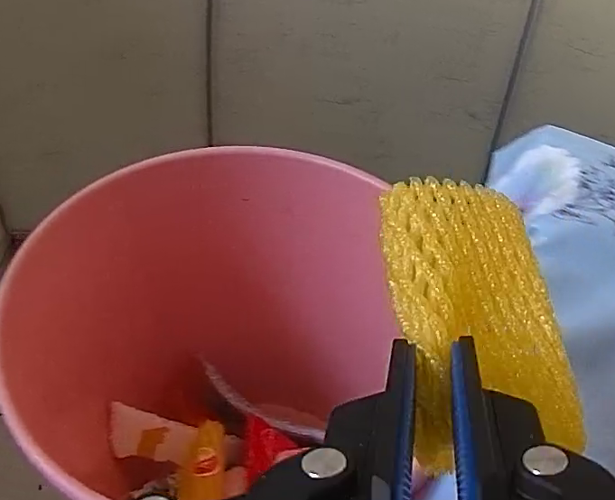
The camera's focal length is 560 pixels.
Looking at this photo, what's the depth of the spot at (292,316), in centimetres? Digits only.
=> 37.8
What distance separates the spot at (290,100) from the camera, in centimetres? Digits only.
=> 70.2
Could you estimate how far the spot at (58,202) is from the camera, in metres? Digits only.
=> 0.812
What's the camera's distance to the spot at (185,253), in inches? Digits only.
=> 13.4
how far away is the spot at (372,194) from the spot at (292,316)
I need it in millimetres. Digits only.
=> 118
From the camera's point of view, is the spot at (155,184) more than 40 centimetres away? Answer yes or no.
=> No.
